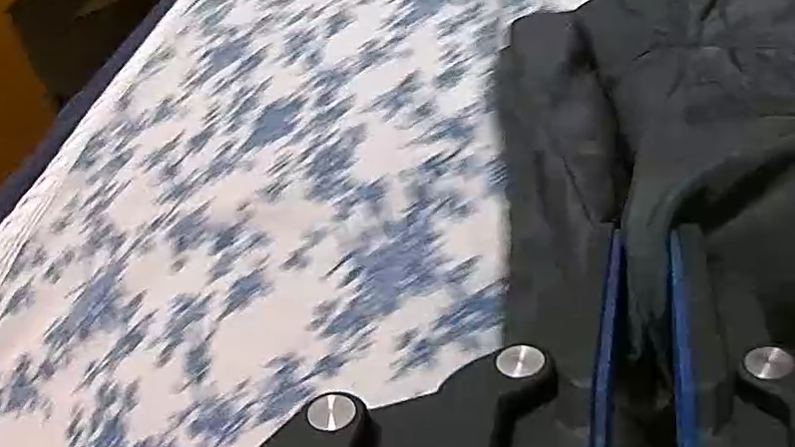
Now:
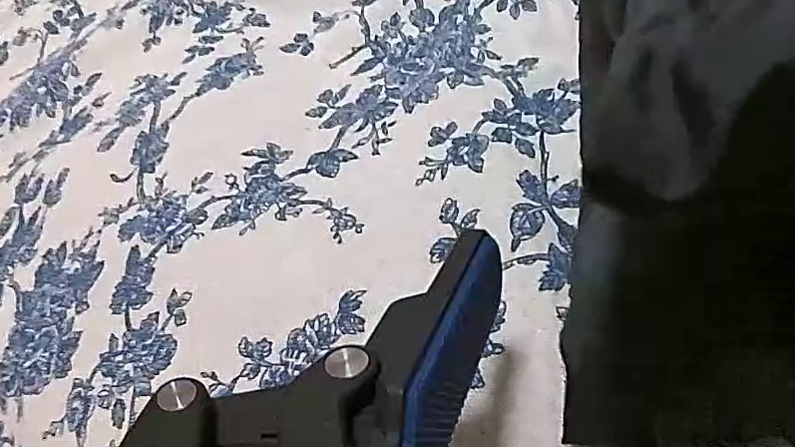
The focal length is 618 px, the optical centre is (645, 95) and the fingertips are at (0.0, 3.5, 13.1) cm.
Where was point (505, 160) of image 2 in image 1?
[454, 355]
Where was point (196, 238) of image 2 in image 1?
[246, 433]
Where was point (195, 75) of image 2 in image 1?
[219, 296]
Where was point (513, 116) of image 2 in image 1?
[460, 316]
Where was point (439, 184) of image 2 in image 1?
[408, 378]
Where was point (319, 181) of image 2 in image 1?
[325, 381]
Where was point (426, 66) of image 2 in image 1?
[394, 275]
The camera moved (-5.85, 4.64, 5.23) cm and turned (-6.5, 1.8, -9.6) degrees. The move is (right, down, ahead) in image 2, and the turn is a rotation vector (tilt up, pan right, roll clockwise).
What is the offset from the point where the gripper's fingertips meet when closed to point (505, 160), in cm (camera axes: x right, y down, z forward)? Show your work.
Match in image 1: (454, 355)
Lens distortion: too large to triangulate
Depth ≈ 19.1 cm
Right of the camera = (x - centre x) · depth / focal length = (505 - 645) · 19.1 / 618 = -4.3 cm
Down from the camera = (y - centre y) · depth / focal length = (160 - 95) · 19.1 / 618 = 2.0 cm
Offset = (right, down, depth) - fingertips = (-4.3, 2.0, 19.1) - (0.0, 3.5, 13.1) = (-4.3, -1.5, 6.0) cm
Between the fingers? no
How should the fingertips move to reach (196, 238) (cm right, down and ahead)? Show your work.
Match in image 1: (246, 433)
Lens distortion: too large to triangulate
Depth ≈ 14.5 cm
Right of the camera ≈ -13.5 cm
Down from the camera ≈ 4.3 cm
Offset = (right, down, depth) - fingertips = (-13.5, 4.3, 14.5) - (0.0, 3.5, 13.1) = (-13.5, 0.8, 1.4) cm
Between the fingers? no
